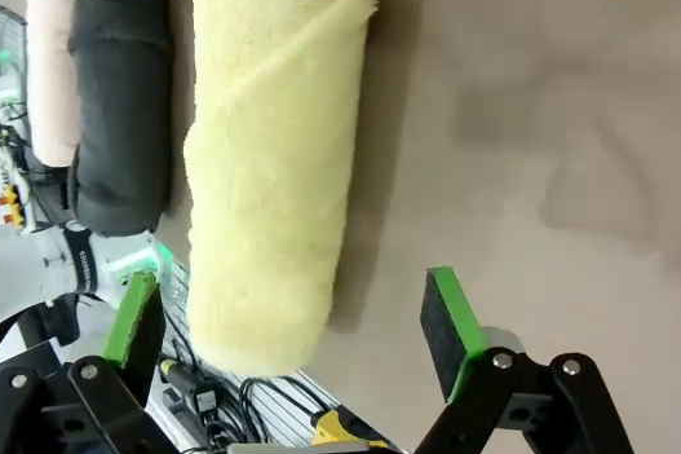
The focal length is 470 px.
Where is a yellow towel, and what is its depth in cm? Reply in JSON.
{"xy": [281, 18], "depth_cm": 17.1}
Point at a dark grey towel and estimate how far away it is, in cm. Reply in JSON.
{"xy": [120, 35], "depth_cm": 29.6}
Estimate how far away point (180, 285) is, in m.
0.72
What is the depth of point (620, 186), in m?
0.14
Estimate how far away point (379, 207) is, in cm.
23.1
